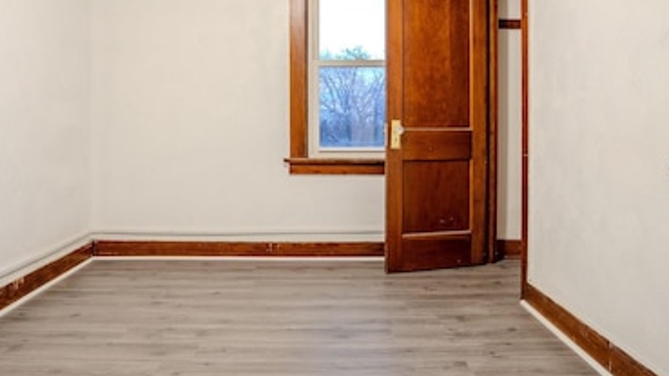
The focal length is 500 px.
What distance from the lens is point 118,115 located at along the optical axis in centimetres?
371

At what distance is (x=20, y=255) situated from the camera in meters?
2.88

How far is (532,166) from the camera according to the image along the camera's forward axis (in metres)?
2.88

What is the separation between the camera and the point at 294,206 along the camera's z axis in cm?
384

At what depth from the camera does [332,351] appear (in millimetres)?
2299

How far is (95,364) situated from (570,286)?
2.18 meters

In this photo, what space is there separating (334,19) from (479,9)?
1.08 m

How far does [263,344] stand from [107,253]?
2.05 meters

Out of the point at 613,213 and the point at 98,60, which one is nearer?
the point at 613,213

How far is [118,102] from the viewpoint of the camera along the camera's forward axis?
370 centimetres

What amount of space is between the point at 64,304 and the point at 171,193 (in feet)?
3.84

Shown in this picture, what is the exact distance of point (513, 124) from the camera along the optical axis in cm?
395

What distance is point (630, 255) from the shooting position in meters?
2.02

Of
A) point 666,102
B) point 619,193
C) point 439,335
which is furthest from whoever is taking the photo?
point 439,335

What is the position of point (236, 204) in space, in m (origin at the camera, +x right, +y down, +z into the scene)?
(-0.76, 0.11, 3.82)

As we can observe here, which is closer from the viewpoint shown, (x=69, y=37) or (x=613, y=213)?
(x=613, y=213)

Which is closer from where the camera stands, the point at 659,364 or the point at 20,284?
the point at 659,364

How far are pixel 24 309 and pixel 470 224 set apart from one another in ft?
9.38

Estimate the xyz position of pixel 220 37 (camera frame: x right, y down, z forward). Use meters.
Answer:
(-0.88, -1.16, 3.66)

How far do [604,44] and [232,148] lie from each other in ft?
8.46

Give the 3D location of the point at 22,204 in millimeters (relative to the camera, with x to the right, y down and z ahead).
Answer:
(-1856, 90, 2877)

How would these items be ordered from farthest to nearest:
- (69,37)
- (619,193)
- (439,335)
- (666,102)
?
1. (69,37)
2. (439,335)
3. (619,193)
4. (666,102)

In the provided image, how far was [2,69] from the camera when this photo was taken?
8.60 feet
